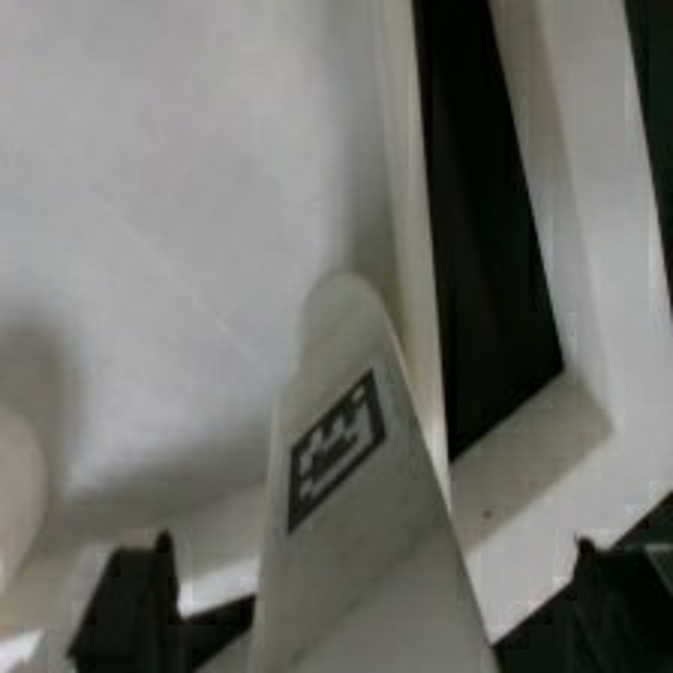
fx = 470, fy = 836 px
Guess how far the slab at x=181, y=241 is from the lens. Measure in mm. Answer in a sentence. The distance between the lens and the slab at x=181, y=241 is 148 millimetres.
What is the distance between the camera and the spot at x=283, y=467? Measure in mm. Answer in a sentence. Along the camera's viewing axis, the spot at x=283, y=467 is 100 millimetres out.
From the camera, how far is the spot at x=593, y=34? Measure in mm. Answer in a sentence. From where the picture was taken, the spot at x=593, y=34 is about 121 millimetres away.
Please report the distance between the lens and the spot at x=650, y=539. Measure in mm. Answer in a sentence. The distance between the lens and the spot at x=650, y=539 is 177 millimetres.
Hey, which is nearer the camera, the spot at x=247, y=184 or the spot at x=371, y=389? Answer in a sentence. Between the spot at x=247, y=184 and the spot at x=371, y=389, the one closer to the camera is the spot at x=371, y=389.
